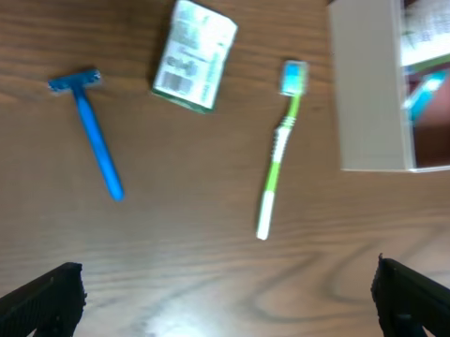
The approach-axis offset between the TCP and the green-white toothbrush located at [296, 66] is 265 mm.
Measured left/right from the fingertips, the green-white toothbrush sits 77 mm to the right.
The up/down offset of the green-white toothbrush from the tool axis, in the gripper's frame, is 28 mm up.
